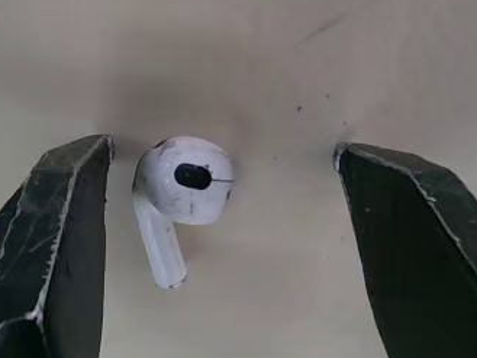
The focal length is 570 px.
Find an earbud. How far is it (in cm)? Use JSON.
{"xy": [183, 179], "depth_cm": 9.8}
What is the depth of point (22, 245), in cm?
6.9
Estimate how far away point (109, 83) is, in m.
0.095
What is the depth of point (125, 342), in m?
0.108
